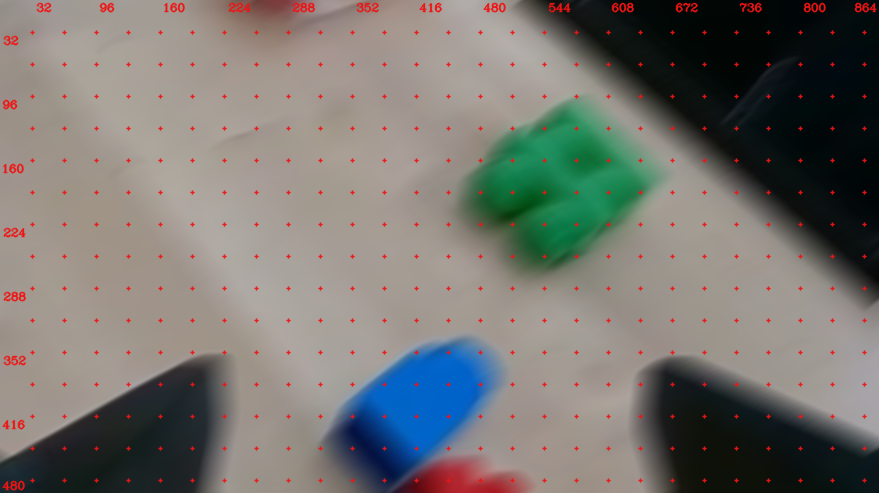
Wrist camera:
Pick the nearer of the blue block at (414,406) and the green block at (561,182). blue block
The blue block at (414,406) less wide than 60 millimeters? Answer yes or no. yes
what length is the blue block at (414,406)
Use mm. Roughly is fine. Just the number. 62
